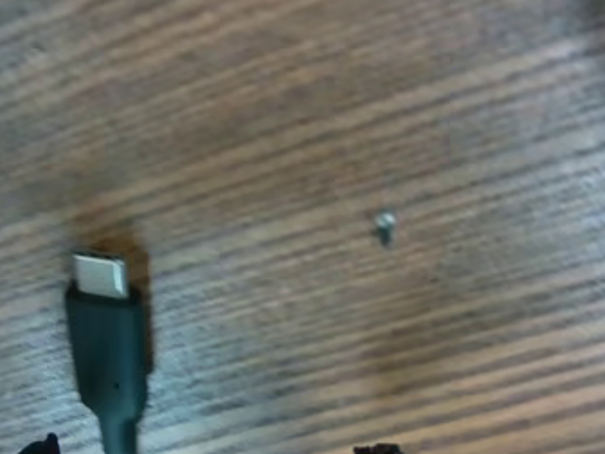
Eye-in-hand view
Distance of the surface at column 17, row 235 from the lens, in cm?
8.5 cm
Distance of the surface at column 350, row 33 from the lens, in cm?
7.8 cm
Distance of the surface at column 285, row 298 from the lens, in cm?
9.5 cm
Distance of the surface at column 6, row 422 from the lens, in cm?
10.2 cm
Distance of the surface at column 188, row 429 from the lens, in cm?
10.6 cm
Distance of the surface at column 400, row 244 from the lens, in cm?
9.2 cm
